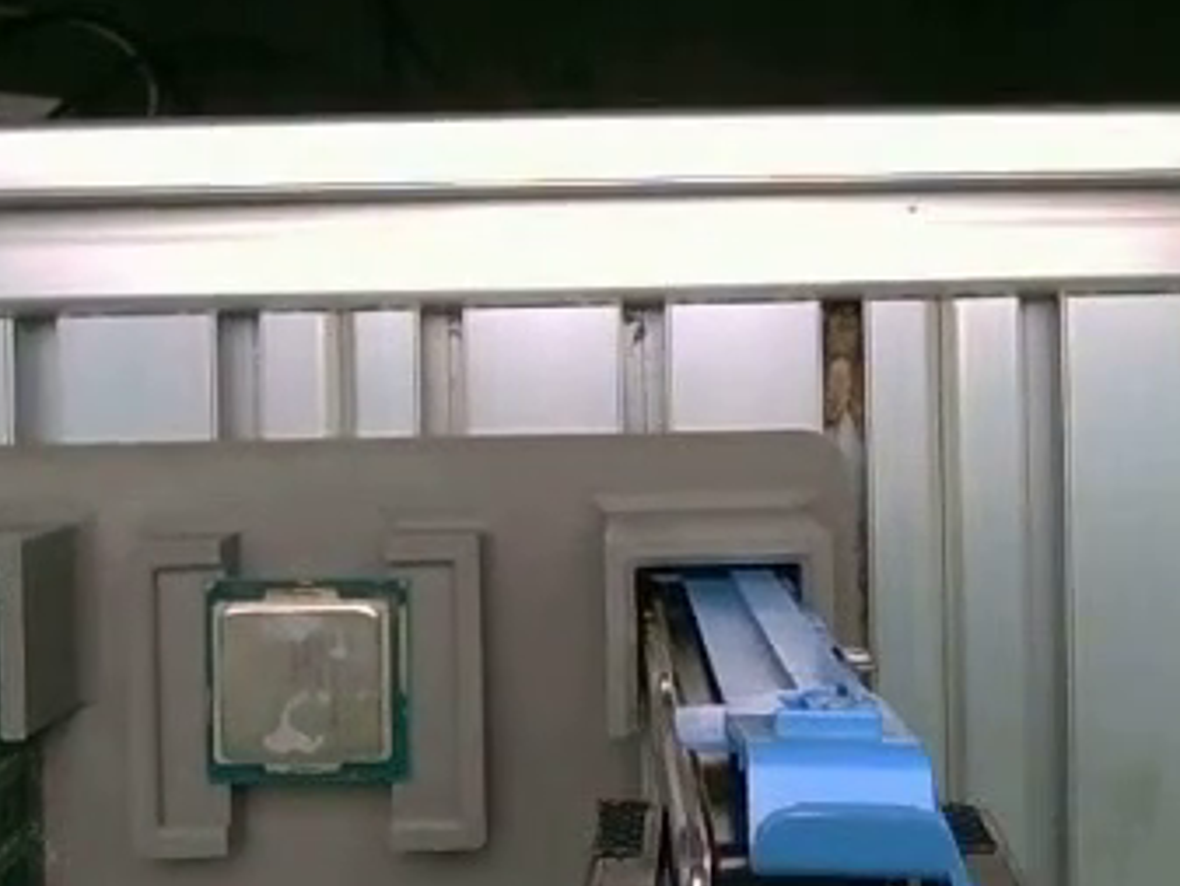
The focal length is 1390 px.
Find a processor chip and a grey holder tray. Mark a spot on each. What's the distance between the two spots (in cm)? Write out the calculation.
Processor chip: pixel (313, 684), depth ≈ 25.2 cm
Grey holder tray: pixel (537, 516), depth ≈ 26.6 cm
Offset across the image ≈ 4.9 cm
Depth offset = 26.6 − 25.2 = 1.4 cm
Total distance = √(offset across the image² + depth offset²) = √(4.9² + 1.4²) = 5.1 cm
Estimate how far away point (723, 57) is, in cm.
110.5
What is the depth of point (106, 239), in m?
0.272
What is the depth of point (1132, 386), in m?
0.281
